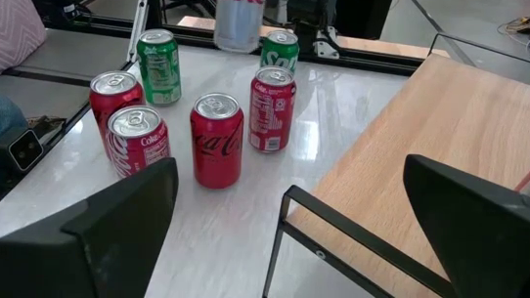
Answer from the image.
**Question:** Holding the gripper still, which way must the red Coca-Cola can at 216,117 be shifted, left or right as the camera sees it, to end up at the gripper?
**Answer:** Right.

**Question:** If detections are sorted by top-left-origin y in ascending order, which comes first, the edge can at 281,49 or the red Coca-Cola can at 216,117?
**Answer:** The edge can.

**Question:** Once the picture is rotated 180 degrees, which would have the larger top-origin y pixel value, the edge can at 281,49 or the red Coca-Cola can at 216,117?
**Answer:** The edge can.

